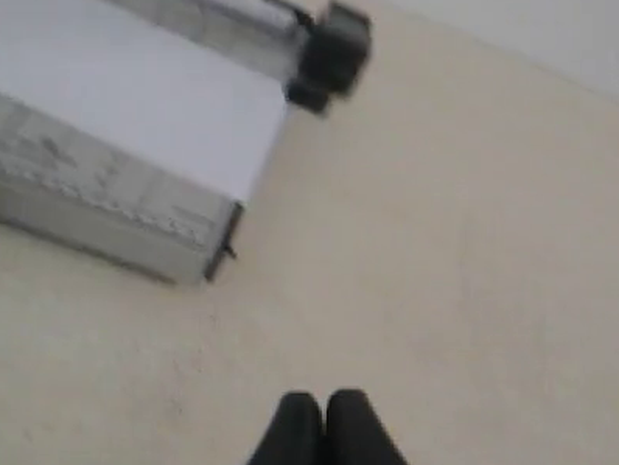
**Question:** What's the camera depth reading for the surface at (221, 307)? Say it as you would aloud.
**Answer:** Forty-one centimetres.

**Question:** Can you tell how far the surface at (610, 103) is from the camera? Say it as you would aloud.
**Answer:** Sixty-seven centimetres.

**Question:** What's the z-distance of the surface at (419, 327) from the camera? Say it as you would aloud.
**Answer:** Forty-five centimetres.

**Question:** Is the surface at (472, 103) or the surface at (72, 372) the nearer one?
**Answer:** The surface at (72, 372).

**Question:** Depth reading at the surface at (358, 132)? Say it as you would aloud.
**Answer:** Fifty-four centimetres.

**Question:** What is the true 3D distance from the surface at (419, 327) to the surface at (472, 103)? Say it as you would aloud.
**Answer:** Twenty-three centimetres.

